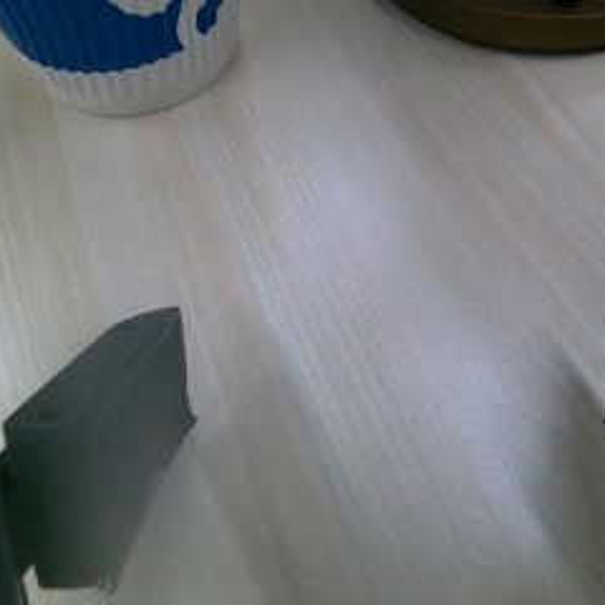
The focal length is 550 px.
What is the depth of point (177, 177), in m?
0.134
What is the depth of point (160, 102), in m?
0.143
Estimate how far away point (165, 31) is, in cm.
12.6
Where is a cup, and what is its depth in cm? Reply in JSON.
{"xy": [124, 56], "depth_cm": 12.7}
